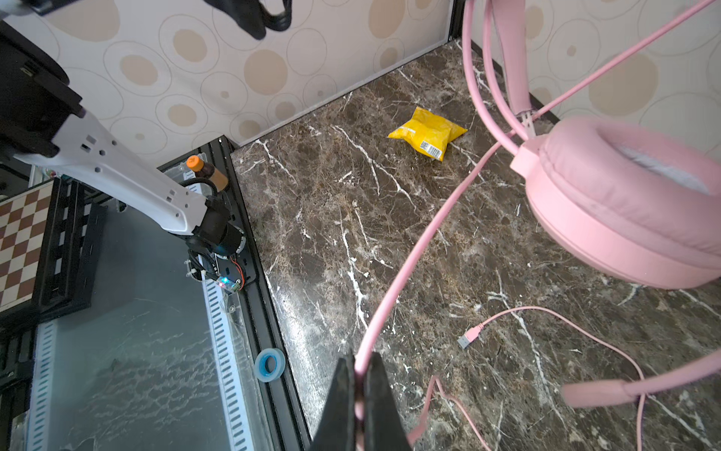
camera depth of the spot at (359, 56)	70 centimetres
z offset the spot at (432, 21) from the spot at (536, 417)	33 centimetres
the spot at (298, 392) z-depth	43 centimetres
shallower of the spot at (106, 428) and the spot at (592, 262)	The spot at (592, 262)
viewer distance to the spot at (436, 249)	49 centimetres
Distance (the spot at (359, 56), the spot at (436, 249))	54 centimetres
